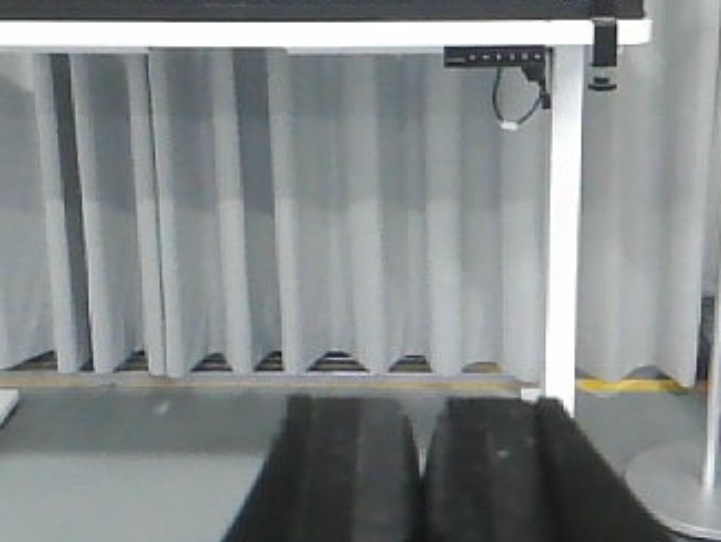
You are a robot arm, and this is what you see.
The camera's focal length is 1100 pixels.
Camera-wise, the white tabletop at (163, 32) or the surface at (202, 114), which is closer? The white tabletop at (163, 32) is closest.
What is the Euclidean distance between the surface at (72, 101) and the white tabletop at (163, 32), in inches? Around 32.8 in.
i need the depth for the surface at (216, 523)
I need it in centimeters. 183.4 cm.
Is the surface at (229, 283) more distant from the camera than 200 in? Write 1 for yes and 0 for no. 0
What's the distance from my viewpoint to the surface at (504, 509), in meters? I'd say 0.097 m.
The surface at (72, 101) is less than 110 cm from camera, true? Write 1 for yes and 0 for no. 0
